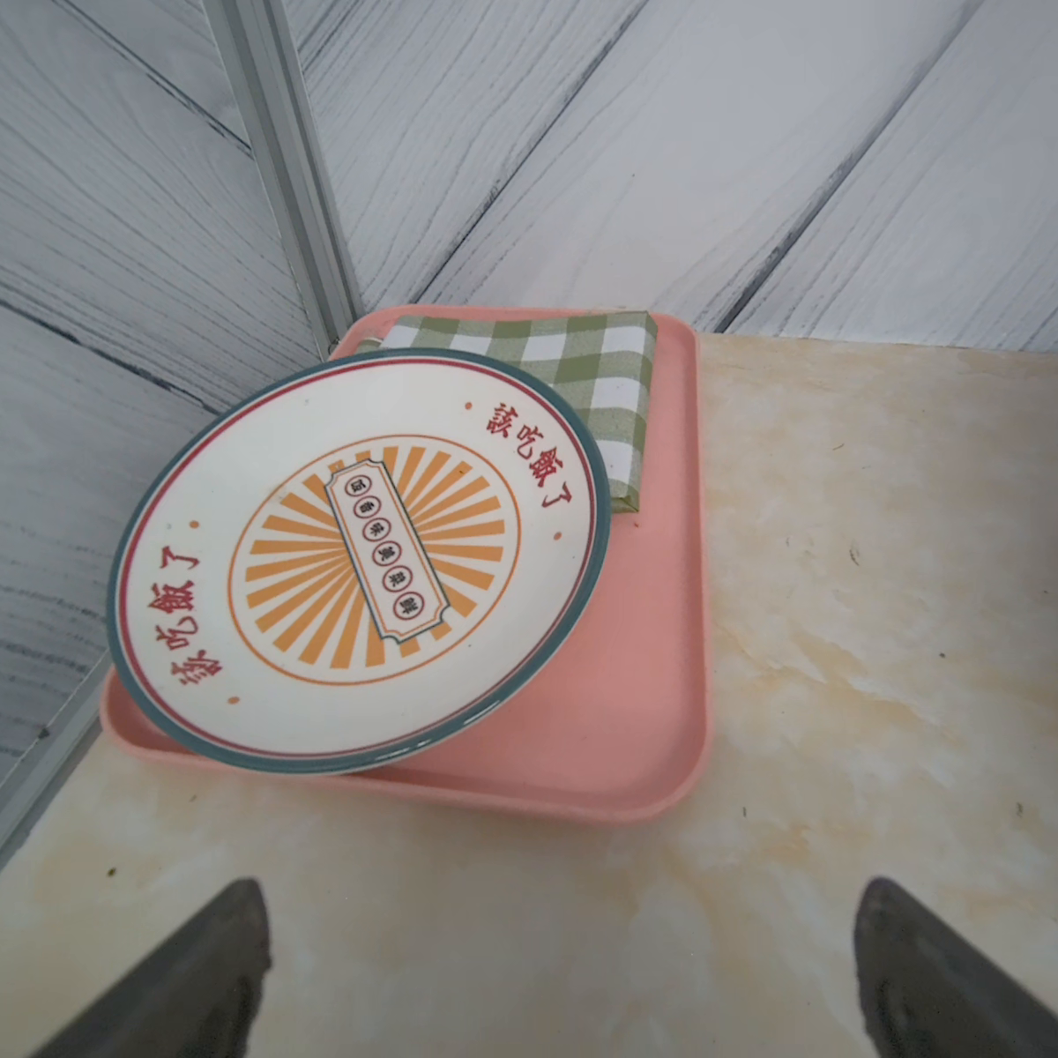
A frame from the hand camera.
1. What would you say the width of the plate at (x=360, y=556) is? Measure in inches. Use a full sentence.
The plate at (x=360, y=556) is roughly 7.7 inches across.
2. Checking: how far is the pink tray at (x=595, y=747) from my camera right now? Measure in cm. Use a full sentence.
In this image, the depth of the pink tray at (x=595, y=747) is roughly 20.4 centimetres.
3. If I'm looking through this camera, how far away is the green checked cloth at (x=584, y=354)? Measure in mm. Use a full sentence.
Relative to the camera, the green checked cloth at (x=584, y=354) sits at a depth of 336 millimetres.
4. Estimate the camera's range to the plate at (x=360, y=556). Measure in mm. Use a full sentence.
From the viewpoint of this photo, the plate at (x=360, y=556) is 251 millimetres away.
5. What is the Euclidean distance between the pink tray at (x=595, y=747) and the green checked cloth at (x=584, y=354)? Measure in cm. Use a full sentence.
The distance separating the pink tray at (x=595, y=747) and the green checked cloth at (x=584, y=354) is roughly 21.4 centimetres.
